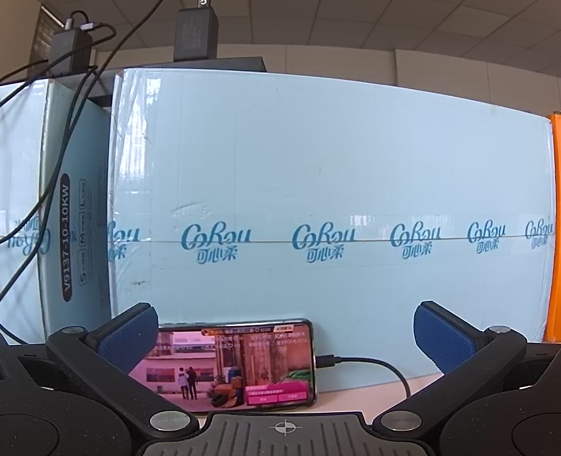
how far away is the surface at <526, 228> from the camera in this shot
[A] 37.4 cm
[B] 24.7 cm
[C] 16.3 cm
A
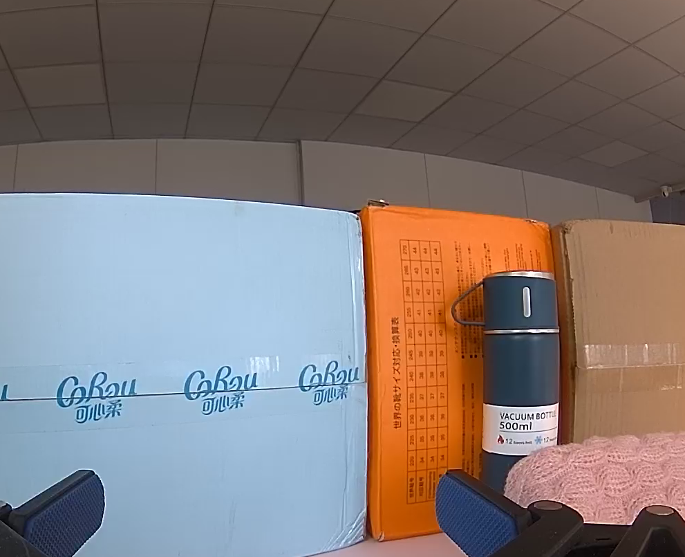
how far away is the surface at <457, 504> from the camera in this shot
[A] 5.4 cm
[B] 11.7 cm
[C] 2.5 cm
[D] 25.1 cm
B
